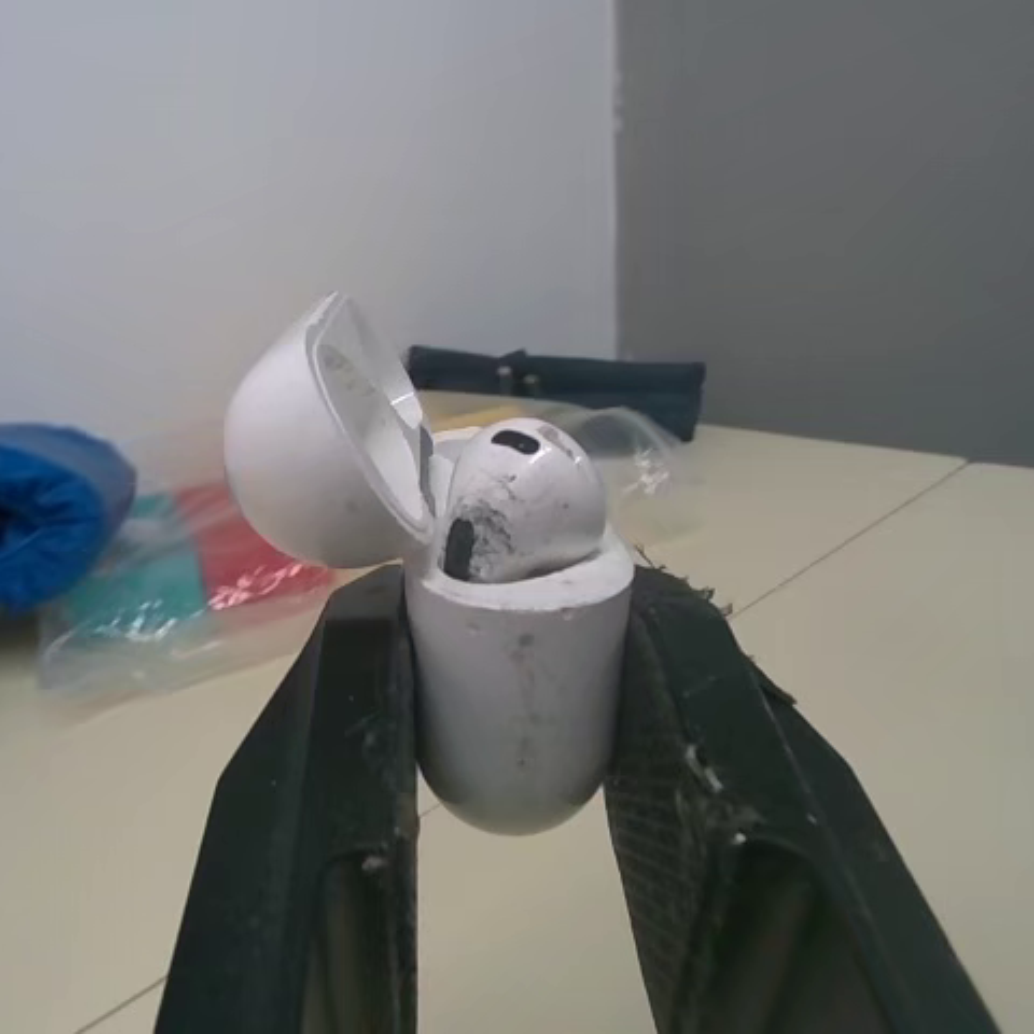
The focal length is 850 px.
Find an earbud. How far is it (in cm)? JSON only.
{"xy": [528, 500], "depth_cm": 7.2}
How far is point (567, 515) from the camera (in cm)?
7.3
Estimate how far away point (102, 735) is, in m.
0.350
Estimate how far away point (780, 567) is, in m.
0.457
